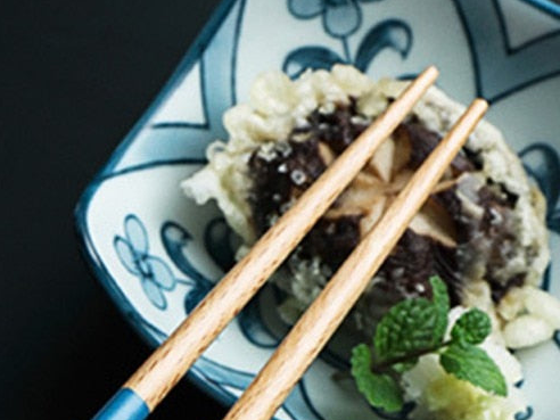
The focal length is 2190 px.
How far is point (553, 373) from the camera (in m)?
0.55
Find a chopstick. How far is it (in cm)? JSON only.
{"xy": [252, 413], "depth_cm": 45.0}
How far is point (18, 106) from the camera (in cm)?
63.9
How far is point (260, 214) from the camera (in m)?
0.57
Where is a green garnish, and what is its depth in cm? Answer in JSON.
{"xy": [423, 339], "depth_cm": 53.1}
